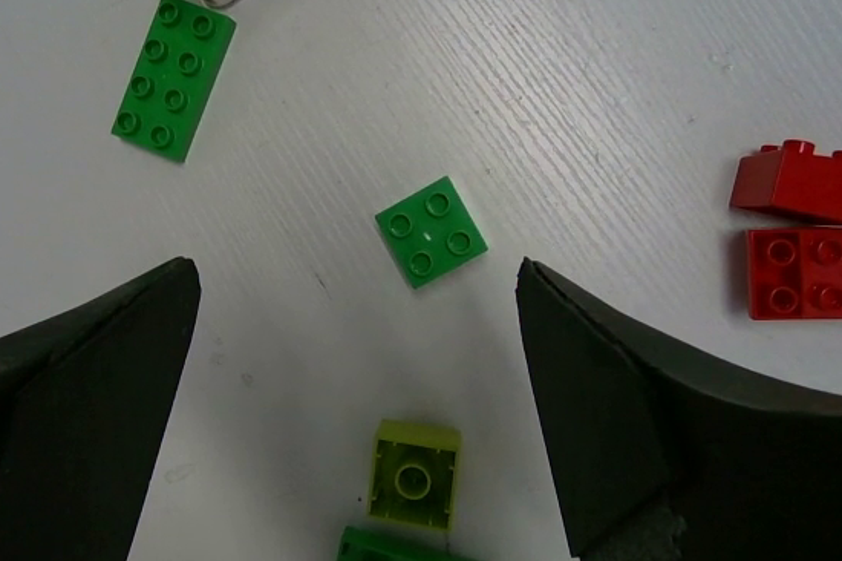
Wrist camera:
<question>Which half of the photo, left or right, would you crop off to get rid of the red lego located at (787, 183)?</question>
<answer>right</answer>
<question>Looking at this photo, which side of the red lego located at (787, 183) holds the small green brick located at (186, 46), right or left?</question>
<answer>left</answer>
